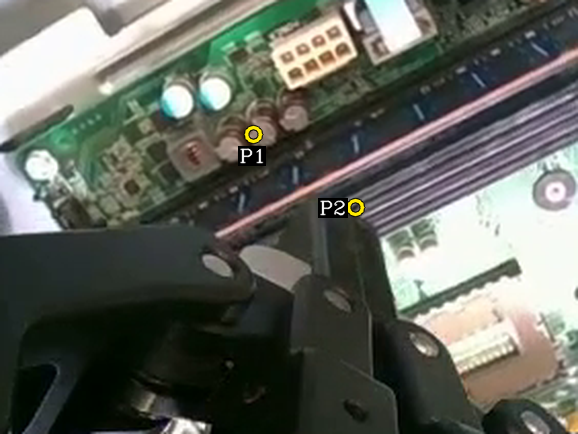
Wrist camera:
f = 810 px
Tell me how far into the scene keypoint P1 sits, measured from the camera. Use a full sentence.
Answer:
The camera depth at keypoint P1 is 0.199 m.
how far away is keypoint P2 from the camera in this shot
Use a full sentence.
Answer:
The z-distance from the camera to keypoint P2 is 0.217 m.
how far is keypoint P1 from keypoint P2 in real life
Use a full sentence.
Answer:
The actual distance between keypoint P2 and keypoint P1 is close to 0.037 m.
